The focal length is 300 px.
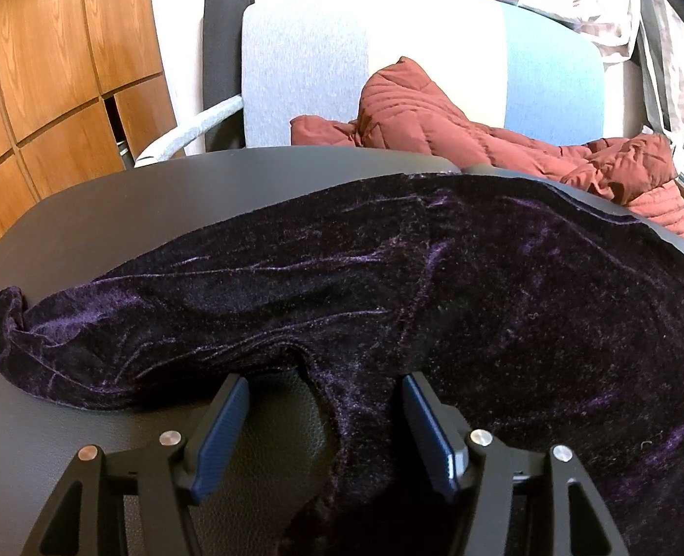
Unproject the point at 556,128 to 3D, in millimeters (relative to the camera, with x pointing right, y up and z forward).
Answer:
(633, 446, 633)

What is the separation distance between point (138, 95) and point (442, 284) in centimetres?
130.9

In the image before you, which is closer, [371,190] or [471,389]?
[471,389]

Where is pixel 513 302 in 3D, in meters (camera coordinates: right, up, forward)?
(0.093, -0.012, 0.143)

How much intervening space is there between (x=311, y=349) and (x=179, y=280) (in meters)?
0.09

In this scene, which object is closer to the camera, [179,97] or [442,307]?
[442,307]

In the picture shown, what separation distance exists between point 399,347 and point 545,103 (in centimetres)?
91.2

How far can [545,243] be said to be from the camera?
7.06 inches

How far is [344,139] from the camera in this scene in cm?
58.7

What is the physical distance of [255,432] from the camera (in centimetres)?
11.6

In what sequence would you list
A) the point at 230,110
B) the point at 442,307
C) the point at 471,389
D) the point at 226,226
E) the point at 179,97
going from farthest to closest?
1. the point at 179,97
2. the point at 230,110
3. the point at 226,226
4. the point at 442,307
5. the point at 471,389

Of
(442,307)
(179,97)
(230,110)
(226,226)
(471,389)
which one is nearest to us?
(471,389)

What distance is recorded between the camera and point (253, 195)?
263mm

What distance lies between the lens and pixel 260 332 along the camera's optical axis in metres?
0.13

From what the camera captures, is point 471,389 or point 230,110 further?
point 230,110

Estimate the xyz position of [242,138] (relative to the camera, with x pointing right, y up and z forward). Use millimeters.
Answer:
(-320, 467, 878)

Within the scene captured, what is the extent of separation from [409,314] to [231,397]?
3.41 inches

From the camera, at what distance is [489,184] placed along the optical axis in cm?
22.5

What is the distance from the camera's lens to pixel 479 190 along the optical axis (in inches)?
8.53

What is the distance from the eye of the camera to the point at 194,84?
0.99 metres

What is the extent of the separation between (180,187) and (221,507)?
0.32 metres

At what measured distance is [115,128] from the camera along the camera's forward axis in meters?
0.77

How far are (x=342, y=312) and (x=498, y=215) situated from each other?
142mm
